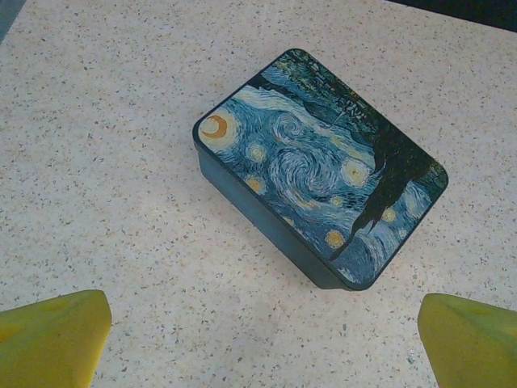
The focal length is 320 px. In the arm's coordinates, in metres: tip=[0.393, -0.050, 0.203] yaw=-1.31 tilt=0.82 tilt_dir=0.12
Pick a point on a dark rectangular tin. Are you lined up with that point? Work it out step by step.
Dark rectangular tin: pixel (336, 186)
Spot straight below the gripper: (230, 306)
Error right in the picture ≈ 0.070 m
Error up in the picture ≈ 0.086 m
Picture right, in the arm's axes = (cos(yaw), sin(yaw)) = (cos(-1.31), sin(-1.31)) = (0.258, -0.966)
Picture up, in the arm's axes = (-sin(yaw), cos(yaw)) = (0.966, 0.258)
Move = error right × picture right + error up × picture up = 0.070 × (0.258, -0.966) + 0.086 × (0.966, 0.258) = (0.101, -0.045) m
New position = tip + move = (0.393, -0.050) + (0.101, -0.045) = (0.494, -0.095) m
Distance to move = √(0.101² + (-0.045)²) = 0.111 m
Lined up (within 0.02 m)? 0.111 ≥ 0.02, so no
